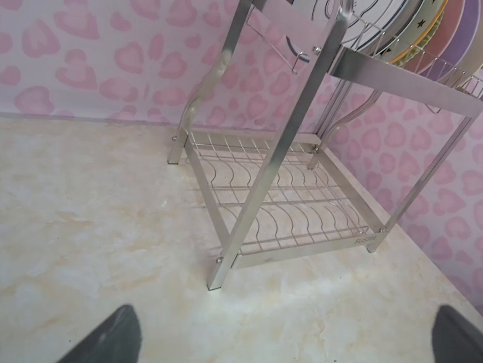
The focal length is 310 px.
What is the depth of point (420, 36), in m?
0.369
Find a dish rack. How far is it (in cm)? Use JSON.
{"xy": [286, 208], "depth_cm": 66.3}
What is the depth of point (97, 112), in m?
0.644
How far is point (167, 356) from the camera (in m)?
0.355
